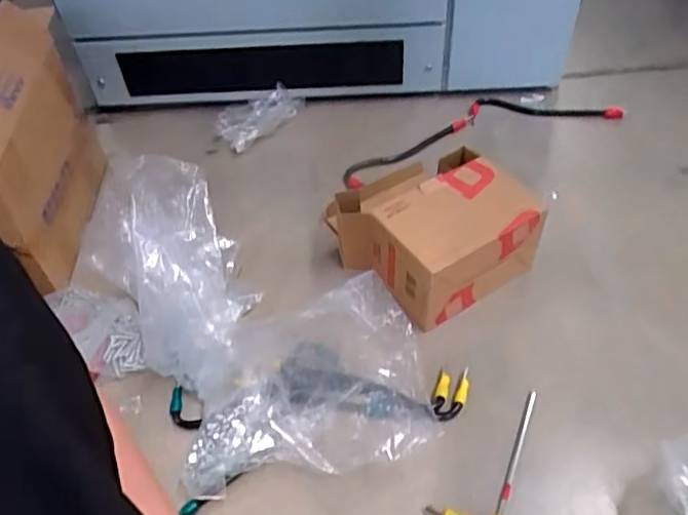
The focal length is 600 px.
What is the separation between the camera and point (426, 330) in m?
0.733

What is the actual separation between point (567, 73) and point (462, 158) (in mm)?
429

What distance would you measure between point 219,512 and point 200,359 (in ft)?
0.517

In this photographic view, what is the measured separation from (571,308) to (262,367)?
1.228 ft

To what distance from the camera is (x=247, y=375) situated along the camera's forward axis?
2.215 feet

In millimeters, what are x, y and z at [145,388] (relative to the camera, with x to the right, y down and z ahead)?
(-226, 149, 686)

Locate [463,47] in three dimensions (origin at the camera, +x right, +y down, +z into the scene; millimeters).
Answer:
(192, -337, 970)

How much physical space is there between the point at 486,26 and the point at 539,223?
0.395 meters

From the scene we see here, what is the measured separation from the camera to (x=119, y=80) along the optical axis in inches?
40.04

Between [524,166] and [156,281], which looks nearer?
[156,281]

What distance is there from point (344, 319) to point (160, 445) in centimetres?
27.6

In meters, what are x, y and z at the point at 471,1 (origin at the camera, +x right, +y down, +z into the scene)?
(0.191, -0.384, 0.903)

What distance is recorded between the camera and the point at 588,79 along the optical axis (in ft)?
3.526

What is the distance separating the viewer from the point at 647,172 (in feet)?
2.949

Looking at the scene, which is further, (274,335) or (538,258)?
(538,258)

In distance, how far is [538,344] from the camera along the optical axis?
695mm

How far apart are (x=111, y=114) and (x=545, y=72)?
748 mm

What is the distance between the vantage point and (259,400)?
0.640 metres

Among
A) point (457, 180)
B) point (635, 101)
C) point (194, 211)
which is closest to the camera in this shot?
point (194, 211)

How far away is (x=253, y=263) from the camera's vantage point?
0.809 meters

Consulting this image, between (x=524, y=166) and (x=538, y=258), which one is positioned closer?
(x=538, y=258)

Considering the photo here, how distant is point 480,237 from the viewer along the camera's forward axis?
2.207ft

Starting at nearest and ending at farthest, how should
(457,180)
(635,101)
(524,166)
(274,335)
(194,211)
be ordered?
(274,335)
(194,211)
(457,180)
(524,166)
(635,101)
